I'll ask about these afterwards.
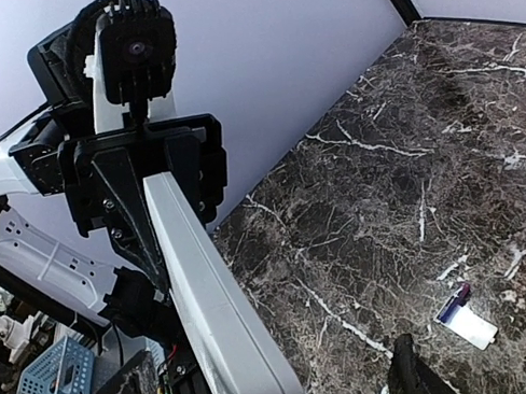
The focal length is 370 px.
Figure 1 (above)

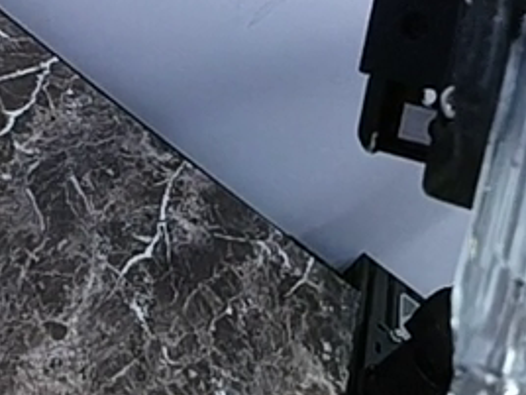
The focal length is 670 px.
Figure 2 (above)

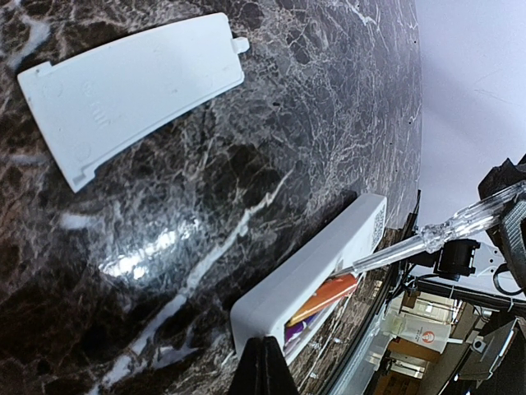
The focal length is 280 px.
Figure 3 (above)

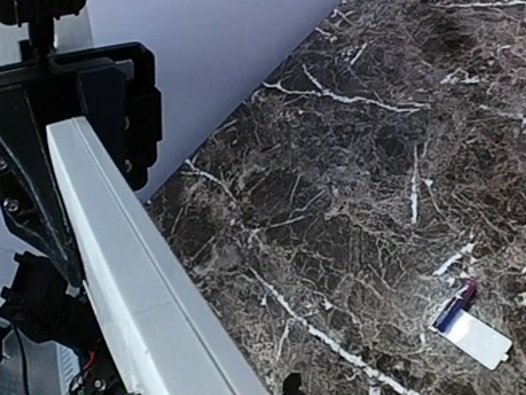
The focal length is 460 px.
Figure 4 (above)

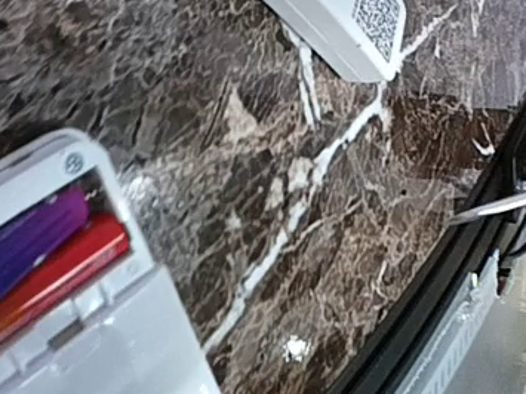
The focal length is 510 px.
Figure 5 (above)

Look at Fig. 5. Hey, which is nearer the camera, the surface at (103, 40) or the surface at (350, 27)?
surface at (103, 40)

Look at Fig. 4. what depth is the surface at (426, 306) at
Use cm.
33.2

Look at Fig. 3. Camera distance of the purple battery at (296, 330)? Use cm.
10.6

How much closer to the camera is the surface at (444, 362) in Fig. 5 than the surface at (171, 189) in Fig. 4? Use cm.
33.3

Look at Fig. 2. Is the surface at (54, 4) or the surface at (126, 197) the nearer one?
surface at (126, 197)

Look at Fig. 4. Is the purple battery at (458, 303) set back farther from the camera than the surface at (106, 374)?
no

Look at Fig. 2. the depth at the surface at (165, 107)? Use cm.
74.4

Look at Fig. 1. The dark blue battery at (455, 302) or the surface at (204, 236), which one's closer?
surface at (204, 236)

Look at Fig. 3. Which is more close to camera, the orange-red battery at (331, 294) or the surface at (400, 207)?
orange-red battery at (331, 294)

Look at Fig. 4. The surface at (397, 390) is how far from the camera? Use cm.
30.7

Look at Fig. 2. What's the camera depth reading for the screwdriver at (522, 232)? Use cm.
6.3

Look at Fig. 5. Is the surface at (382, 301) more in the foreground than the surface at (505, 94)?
yes

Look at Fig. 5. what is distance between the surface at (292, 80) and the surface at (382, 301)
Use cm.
12.1

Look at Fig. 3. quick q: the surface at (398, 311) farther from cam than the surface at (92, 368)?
yes

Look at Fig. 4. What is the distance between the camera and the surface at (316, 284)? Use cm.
40.7

